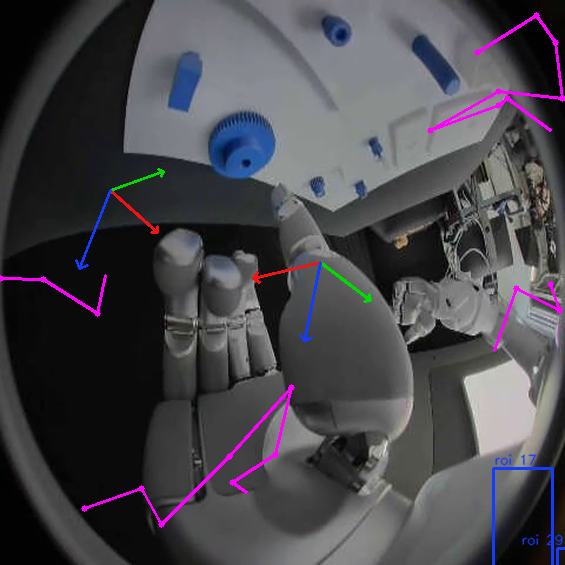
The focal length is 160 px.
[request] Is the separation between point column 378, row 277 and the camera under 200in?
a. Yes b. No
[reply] a
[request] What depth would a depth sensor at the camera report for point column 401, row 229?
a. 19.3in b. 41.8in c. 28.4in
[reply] b
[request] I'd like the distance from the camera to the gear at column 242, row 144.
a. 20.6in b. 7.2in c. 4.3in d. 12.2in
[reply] c
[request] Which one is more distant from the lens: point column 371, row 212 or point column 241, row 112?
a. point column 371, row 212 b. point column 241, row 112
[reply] a
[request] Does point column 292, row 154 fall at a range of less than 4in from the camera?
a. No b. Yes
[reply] a
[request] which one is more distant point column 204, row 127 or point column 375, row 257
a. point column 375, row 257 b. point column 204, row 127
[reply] a
